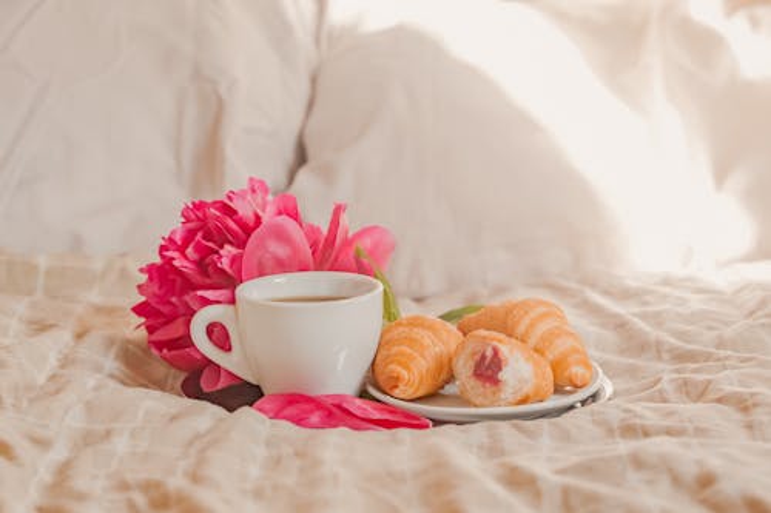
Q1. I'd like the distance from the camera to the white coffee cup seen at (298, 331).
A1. Approximately 102.3 cm.

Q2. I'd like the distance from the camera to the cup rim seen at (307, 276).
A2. Approximately 107.7 cm.

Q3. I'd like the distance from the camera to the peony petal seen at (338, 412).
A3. Approximately 102.4 cm.

